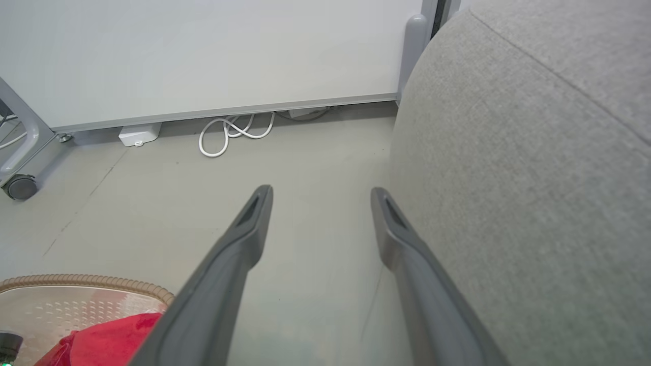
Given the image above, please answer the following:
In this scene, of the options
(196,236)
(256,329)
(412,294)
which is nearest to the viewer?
(412,294)

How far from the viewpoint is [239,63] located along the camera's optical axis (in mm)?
533

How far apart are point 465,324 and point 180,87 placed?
67.8 cm

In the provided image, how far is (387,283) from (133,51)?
2.202 ft

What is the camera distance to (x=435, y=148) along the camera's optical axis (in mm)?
188

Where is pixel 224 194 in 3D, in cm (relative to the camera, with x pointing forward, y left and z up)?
(53.3, 21.2, -2.8)

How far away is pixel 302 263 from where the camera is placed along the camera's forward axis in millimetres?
419

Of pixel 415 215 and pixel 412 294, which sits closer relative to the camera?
pixel 412 294

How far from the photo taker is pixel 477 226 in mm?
135

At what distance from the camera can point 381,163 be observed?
55.6 cm

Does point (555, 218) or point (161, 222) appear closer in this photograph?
point (555, 218)

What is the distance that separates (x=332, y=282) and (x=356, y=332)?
0.255 feet

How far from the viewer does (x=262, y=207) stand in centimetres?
9.1

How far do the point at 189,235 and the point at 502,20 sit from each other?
53.4cm

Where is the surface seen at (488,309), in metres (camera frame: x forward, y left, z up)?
(0.120, -0.082, -0.064)

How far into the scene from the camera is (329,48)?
1.687ft

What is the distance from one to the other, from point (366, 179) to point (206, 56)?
429mm

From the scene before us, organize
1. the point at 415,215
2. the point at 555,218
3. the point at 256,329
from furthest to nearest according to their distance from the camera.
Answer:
the point at 256,329, the point at 415,215, the point at 555,218

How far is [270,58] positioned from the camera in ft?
1.726

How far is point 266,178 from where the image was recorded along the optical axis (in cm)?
55.3

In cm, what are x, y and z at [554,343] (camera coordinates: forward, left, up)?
(8.6, -8.5, -6.0)

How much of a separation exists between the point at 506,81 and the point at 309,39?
1.481 feet
